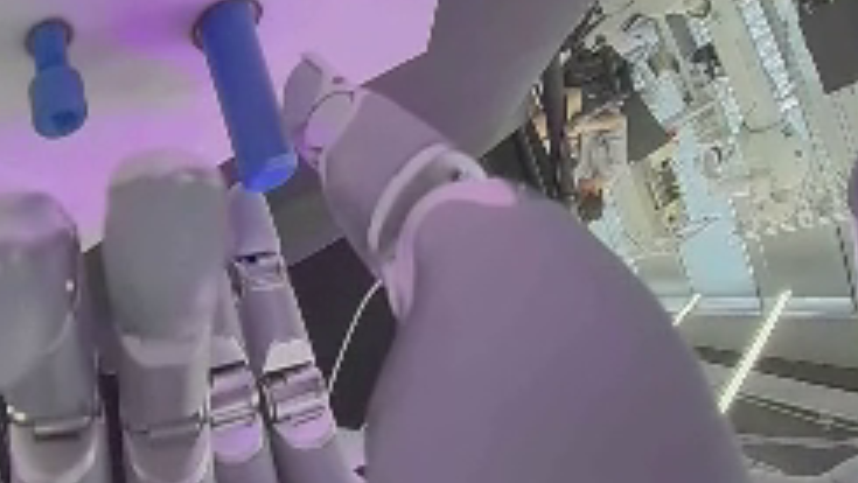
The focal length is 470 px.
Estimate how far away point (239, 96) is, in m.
0.12
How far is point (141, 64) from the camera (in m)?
0.12
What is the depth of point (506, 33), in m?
0.28
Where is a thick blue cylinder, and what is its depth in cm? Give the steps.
Location: (243, 89)
Edge pixels: (221, 0), (269, 186)
Span in the image = √((269 − 221)² + (186 − 0)²) = 192 px
Physical span ≈ 4.7 cm
Depth = focal length × physical span ÷ span in the image = 470 × 4.7 ÷ 192 = 11.5 cm
